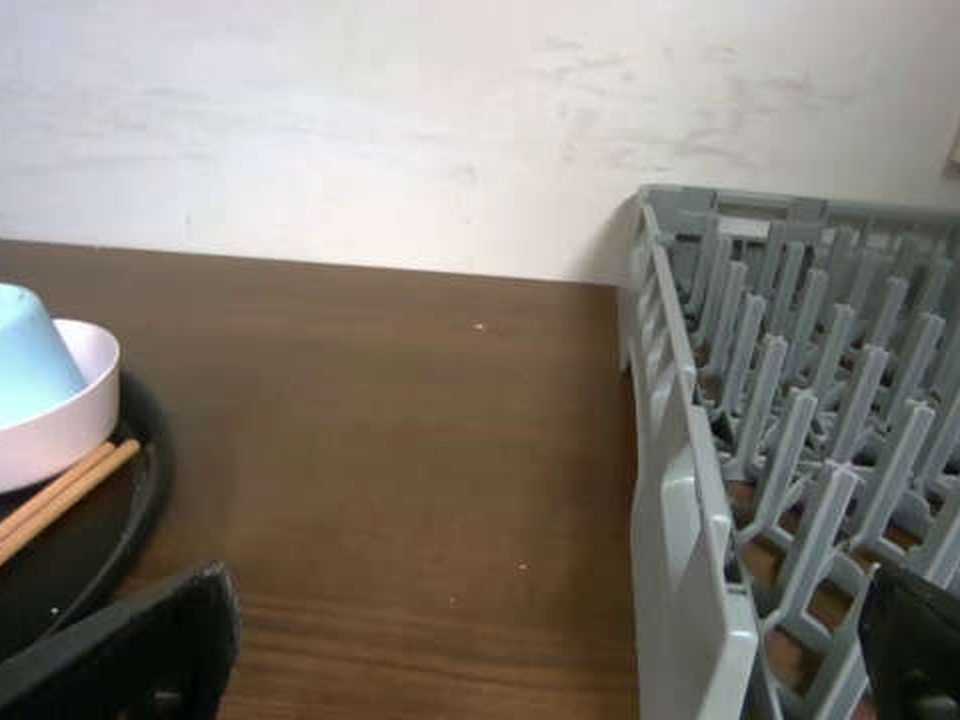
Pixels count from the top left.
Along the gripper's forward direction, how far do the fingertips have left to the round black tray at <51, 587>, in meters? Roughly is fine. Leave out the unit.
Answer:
0.15
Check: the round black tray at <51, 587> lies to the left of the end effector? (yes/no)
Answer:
yes
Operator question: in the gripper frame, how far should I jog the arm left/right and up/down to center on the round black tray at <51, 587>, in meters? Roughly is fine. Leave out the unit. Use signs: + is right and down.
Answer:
[-0.22, 0.14]
